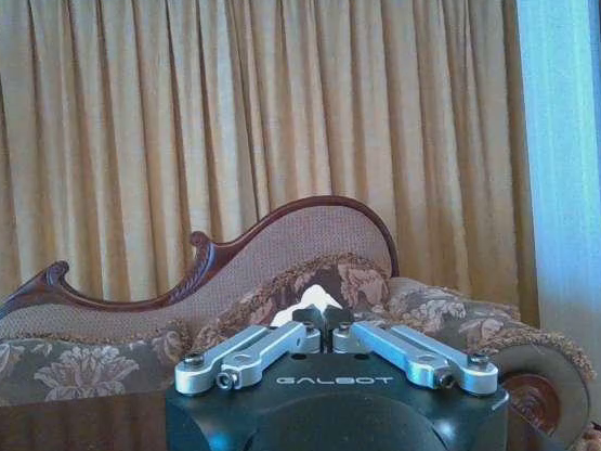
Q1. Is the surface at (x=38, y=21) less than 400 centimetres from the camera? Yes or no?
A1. yes

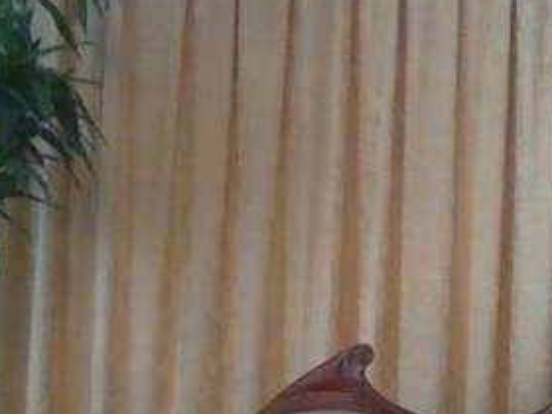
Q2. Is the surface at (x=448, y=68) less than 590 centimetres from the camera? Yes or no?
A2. yes

